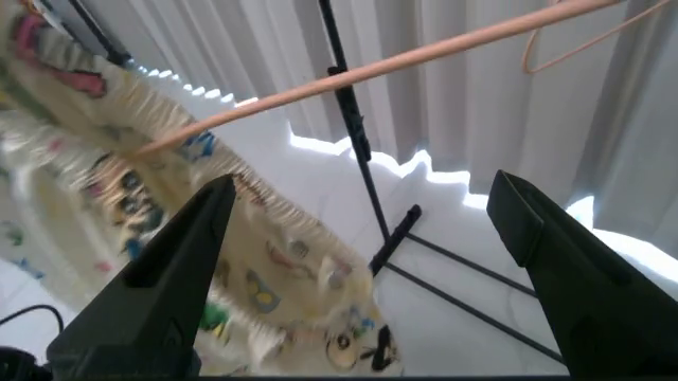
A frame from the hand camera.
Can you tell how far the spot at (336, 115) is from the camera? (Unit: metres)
1.559 metres.
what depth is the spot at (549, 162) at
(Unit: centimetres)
101.9 centimetres.
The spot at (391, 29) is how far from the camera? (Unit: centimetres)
108.6 centimetres.
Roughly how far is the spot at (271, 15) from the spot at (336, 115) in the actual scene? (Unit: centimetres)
48.6 centimetres.
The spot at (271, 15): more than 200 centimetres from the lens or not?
No.
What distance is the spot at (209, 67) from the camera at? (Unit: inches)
87.4 inches.
